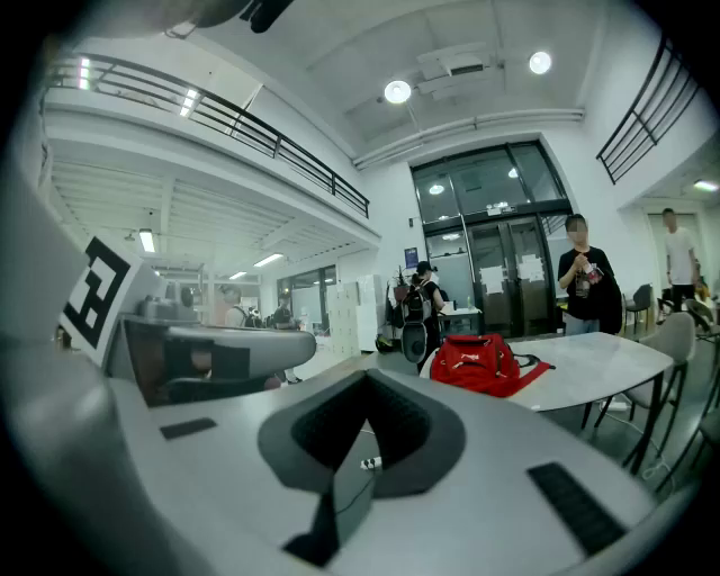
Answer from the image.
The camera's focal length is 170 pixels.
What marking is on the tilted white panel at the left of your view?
It has a thick black angular, square-shaped pattern on a white background.
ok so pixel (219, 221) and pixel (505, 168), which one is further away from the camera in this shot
Pixel (505, 168).
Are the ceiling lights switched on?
Yes, they're on.
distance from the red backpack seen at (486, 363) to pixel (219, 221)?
About 3.5 m.
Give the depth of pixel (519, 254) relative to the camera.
About 2.7 m.
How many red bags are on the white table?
There is one red bag on the white table.
